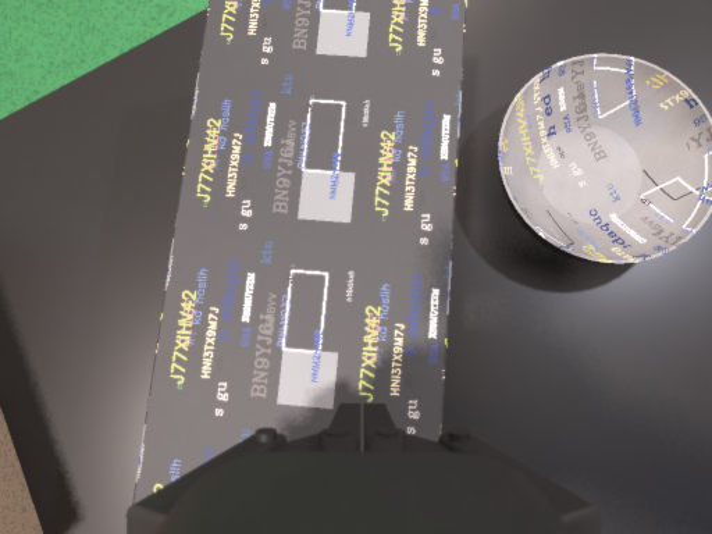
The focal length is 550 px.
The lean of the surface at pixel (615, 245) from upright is 46°.
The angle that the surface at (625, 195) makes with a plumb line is 90°.
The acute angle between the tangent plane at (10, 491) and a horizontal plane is 90°.
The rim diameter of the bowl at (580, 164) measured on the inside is 0.098 m.
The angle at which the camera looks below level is 79°.
